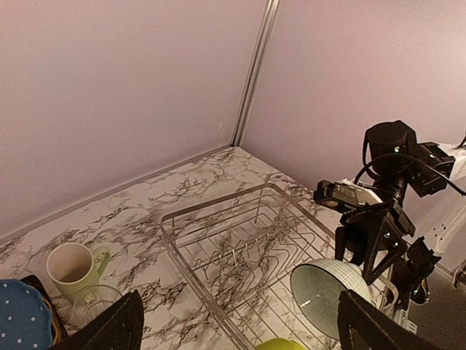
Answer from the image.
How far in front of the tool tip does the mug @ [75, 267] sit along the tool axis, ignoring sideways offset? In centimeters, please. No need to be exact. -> 19 centimetres
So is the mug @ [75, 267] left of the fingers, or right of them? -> Left
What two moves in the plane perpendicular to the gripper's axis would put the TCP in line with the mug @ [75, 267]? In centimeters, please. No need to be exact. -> 28 centimetres left; 19 centimetres down
